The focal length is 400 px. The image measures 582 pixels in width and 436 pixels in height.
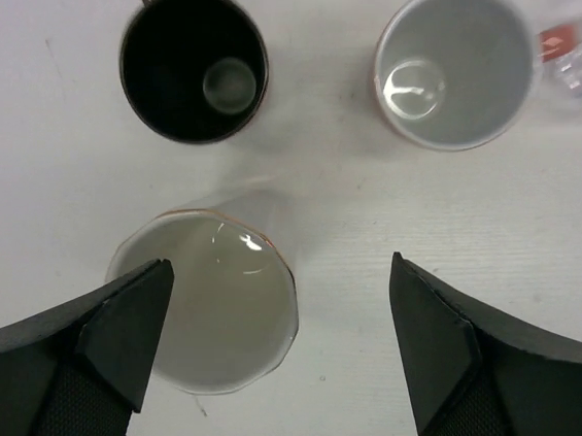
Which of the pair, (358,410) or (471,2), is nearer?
(471,2)

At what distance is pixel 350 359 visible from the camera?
293 millimetres

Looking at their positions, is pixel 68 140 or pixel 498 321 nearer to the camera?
pixel 498 321

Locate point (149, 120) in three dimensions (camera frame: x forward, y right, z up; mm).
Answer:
(182, -64, 44)

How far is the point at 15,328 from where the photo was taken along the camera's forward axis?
0.088 m

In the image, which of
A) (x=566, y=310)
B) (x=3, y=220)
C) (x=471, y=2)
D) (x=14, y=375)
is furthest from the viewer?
(x=3, y=220)

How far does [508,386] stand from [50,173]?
0.304m

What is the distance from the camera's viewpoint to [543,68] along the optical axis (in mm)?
240

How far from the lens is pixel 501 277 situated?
270mm

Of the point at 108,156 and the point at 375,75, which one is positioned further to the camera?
the point at 108,156

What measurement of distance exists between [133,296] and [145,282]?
0.010 metres

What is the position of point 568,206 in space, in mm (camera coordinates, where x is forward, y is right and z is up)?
(256, 181, 7)

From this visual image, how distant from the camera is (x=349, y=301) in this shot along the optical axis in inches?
11.15

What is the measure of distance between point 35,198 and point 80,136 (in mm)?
59

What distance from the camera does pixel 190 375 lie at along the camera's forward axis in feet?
0.588

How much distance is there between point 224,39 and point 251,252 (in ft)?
0.438

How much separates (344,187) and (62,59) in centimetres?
20.6

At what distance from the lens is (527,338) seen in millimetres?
76

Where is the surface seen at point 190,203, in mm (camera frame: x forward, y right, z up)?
(280, -70, 10)

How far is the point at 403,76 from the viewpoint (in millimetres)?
249

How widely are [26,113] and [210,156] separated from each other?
0.132 meters

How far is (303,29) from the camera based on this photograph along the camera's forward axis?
24.9 cm

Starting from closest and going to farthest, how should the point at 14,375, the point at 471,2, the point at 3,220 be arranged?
the point at 14,375
the point at 471,2
the point at 3,220
